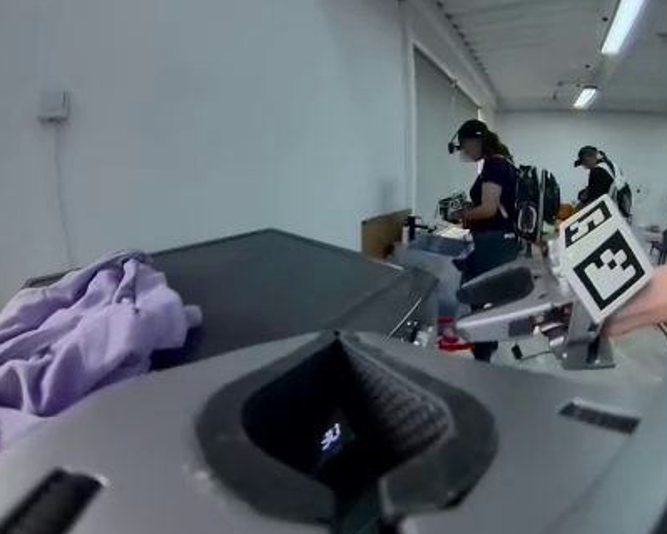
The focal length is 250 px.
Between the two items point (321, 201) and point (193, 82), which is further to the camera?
point (321, 201)

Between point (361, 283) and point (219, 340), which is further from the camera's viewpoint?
point (361, 283)

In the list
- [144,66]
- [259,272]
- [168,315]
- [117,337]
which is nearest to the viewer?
[117,337]

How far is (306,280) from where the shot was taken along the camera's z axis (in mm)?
387

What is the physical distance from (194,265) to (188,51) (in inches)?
26.90

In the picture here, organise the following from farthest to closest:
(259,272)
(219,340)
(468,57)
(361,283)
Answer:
(468,57) > (259,272) > (361,283) > (219,340)

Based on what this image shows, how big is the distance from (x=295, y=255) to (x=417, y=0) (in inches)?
84.12

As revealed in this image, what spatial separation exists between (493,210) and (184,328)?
1.41m

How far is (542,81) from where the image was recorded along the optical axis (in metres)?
2.46

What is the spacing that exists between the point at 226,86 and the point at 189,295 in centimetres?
73.4

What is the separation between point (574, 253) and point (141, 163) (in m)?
0.90

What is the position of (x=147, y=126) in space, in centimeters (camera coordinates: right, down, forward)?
(-54.2, -37.4, 55.3)

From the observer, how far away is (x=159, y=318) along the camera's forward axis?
19.7 centimetres

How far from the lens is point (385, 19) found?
1.11 meters

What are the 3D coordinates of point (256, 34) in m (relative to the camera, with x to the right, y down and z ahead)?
(-0.297, -0.832, 0.655)

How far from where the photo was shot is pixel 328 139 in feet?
3.52

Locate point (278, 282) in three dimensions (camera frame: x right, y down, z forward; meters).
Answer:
(-0.083, 0.024, 0.381)

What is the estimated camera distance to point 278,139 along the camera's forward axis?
2.894ft

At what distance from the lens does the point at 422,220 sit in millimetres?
1657

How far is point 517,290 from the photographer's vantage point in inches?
10.44

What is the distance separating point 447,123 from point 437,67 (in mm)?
639

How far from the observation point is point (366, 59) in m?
1.10

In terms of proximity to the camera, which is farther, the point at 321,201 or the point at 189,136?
the point at 321,201
